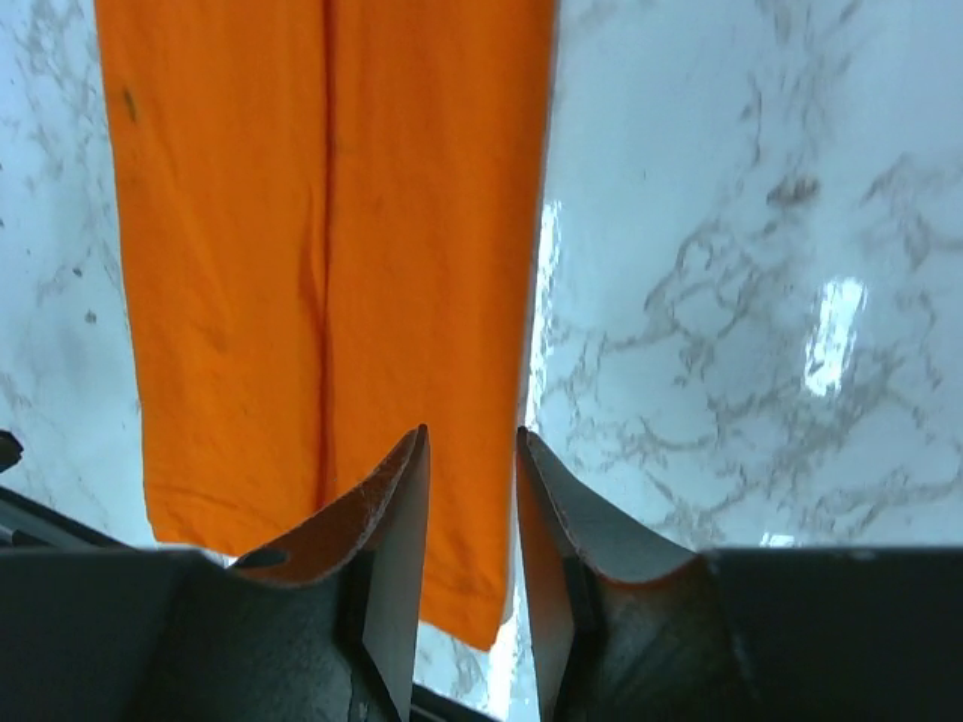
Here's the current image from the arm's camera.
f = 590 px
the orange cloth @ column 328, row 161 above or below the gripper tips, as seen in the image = above
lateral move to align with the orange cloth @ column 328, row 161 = 0.05 meters left
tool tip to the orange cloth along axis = 0.12 meters
